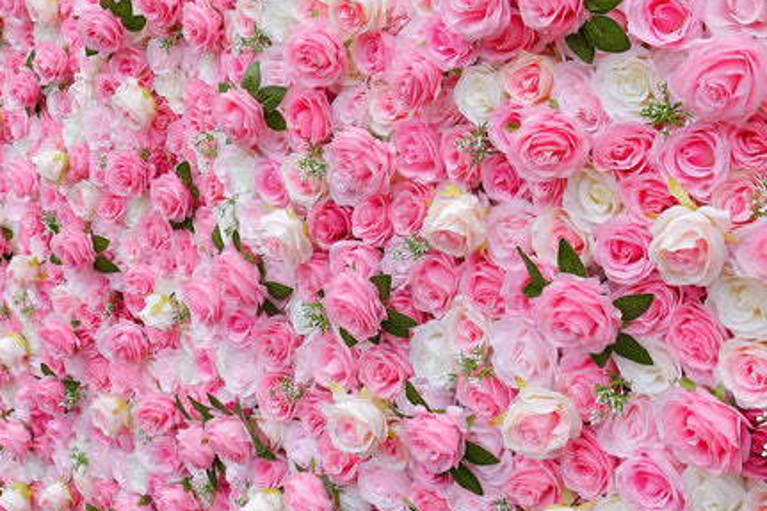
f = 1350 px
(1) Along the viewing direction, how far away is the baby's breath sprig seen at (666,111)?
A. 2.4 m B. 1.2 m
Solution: B
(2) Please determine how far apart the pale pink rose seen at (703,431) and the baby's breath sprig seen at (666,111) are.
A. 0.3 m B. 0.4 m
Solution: A
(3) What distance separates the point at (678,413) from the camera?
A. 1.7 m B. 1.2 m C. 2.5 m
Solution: B
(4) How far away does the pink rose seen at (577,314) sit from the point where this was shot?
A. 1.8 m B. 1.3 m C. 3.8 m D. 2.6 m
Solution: B
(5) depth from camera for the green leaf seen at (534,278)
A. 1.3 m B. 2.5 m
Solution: A
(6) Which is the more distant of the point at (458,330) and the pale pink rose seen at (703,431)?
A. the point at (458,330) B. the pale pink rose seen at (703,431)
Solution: A
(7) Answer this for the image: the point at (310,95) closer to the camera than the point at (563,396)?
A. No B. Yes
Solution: A
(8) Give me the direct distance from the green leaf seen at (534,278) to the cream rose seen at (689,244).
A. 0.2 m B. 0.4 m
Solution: A
